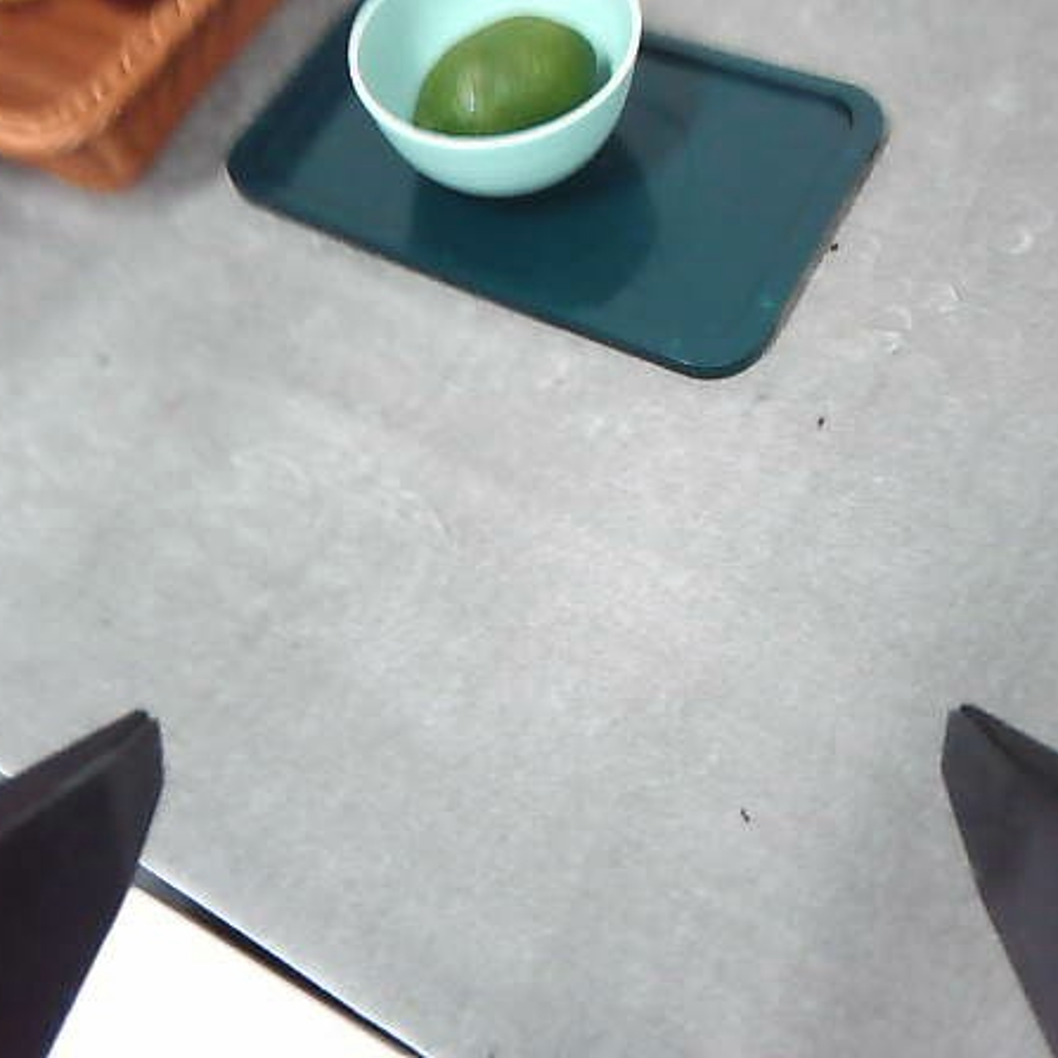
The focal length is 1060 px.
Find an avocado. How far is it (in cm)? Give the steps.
Position in the image: (502, 74)
Opposite edges: (415, 107), (593, 48)
Apparent size = sqrt((593 - 415)^2 + (107 - 48)^2) = 188 px
True size: about 7.7 cm
Distance from the camera = focal length * true size / apparent size = 1060 * 7.7 / 188 = 43.4 cm
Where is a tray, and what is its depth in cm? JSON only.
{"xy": [723, 204], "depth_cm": 45.4}
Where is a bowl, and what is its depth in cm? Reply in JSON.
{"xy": [398, 29], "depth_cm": 45.2}
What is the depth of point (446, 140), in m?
0.411
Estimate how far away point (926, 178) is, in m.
0.453
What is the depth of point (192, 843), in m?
0.354
